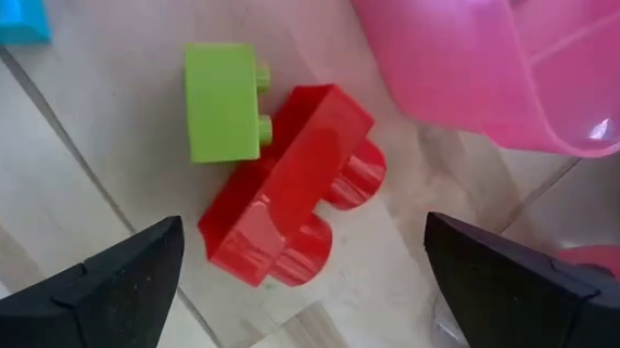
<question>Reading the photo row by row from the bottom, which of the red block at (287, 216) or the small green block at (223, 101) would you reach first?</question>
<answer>the red block</answer>
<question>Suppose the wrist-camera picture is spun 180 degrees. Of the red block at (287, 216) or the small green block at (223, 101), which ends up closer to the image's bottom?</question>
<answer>the small green block</answer>
